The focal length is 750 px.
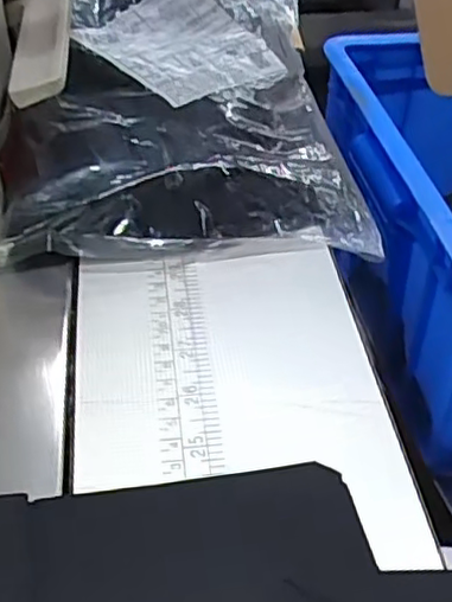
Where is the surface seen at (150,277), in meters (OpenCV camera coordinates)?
(-0.034, -0.010, 0.344)

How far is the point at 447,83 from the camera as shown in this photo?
2.264 ft

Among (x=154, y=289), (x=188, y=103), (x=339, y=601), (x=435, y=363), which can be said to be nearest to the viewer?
(x=339, y=601)

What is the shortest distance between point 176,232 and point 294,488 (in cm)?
14.3

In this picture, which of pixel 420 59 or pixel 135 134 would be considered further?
pixel 420 59

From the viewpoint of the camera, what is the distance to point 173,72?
397mm

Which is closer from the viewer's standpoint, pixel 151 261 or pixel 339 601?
pixel 339 601

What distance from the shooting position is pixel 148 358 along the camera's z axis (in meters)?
0.308

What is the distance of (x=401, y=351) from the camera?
0.576 metres

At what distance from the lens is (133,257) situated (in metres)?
0.350

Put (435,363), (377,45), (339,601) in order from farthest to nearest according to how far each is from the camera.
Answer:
(377,45) → (435,363) → (339,601)

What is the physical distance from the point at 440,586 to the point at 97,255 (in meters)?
0.204

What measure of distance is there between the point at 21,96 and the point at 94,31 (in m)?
0.109

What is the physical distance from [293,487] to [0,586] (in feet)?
0.326

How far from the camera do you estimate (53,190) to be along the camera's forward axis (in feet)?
1.129

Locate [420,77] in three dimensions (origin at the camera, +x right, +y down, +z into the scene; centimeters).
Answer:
(18.3, -20.9, 70.7)

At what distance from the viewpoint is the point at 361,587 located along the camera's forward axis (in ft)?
0.758

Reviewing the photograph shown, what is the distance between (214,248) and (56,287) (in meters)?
0.076

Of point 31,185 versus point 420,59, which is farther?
point 420,59

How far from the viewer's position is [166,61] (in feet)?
1.326

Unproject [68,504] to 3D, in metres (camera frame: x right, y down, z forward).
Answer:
(-0.053, 0.068, 0.251)

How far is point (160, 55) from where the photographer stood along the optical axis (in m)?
0.408

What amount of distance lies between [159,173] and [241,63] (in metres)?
0.106
